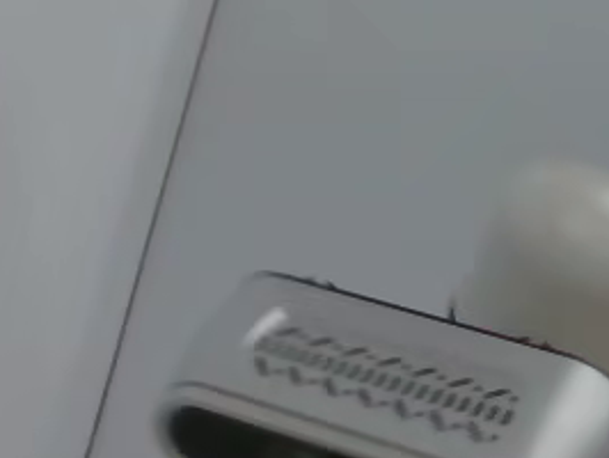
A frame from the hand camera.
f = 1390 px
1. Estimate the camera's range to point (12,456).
805 mm
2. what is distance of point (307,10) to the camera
951 mm
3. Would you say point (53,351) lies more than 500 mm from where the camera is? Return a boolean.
True
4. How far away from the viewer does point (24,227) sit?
787 mm
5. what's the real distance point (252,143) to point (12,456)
256 mm
